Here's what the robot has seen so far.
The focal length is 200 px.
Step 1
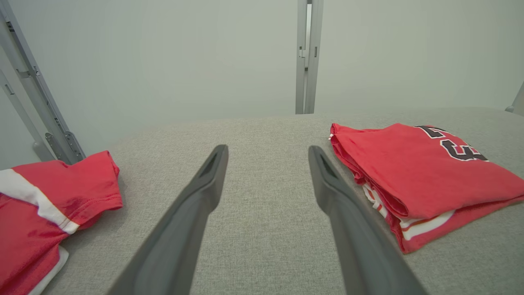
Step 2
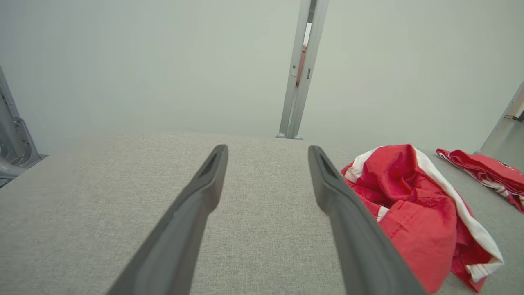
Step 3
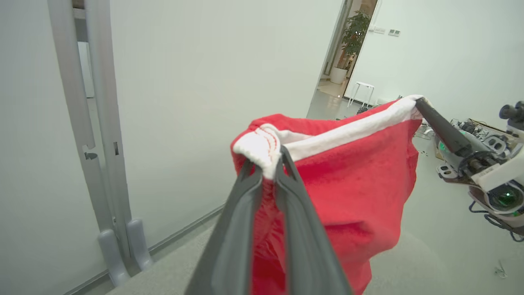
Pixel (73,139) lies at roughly 39.9 centimetres from the camera.
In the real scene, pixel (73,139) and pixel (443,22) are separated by 428.3 centimetres, point to point.
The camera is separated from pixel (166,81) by 48.2 centimetres.
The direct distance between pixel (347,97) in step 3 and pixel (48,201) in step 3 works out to 429.7 centimetres.
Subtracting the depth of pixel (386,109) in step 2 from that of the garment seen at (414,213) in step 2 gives -56.4 centimetres.
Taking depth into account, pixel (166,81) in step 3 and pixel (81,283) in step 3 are 63.5 centimetres apart.
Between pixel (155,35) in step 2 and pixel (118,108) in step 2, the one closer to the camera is pixel (155,35) in step 2.
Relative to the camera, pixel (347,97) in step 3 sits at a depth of 398.3 centimetres.
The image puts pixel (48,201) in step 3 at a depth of 40.5 centimetres.
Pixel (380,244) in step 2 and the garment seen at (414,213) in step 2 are 22.7 centimetres apart.
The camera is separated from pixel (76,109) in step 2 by 71.6 centimetres.
